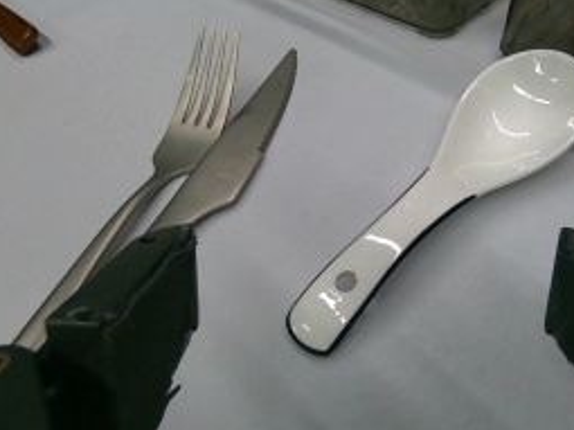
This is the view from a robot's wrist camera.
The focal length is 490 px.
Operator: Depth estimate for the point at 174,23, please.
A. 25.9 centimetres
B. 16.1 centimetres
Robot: A. 25.9 centimetres
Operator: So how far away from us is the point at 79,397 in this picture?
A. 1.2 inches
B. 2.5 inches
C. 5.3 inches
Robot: B. 2.5 inches
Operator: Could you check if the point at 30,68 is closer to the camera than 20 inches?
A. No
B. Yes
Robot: B. Yes
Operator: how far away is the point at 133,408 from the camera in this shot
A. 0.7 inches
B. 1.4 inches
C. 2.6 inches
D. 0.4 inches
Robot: C. 2.6 inches
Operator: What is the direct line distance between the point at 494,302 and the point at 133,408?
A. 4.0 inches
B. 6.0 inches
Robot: A. 4.0 inches
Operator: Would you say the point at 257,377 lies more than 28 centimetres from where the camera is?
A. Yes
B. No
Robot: B. No
